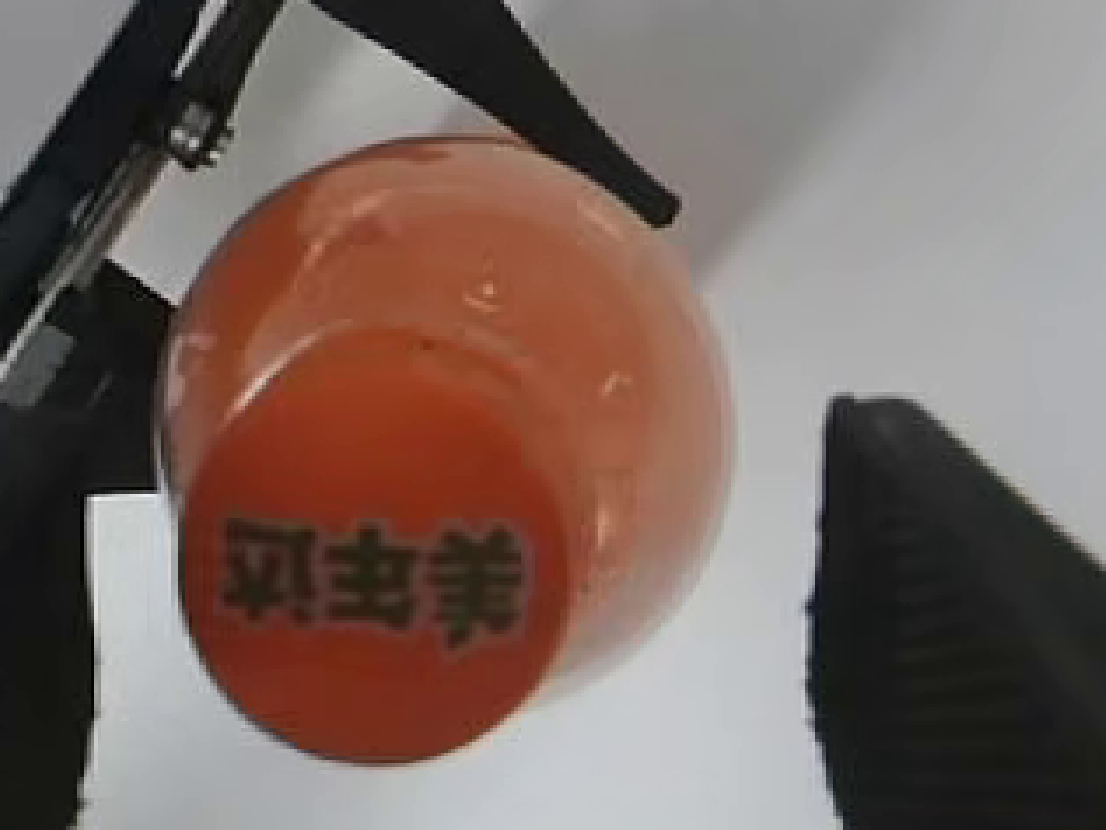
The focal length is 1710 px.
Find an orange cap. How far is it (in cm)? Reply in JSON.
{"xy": [376, 569], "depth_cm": 11.7}
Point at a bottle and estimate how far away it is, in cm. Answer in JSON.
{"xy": [446, 386], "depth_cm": 12.1}
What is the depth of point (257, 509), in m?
0.119
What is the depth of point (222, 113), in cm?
22.8
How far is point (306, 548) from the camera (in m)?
0.118
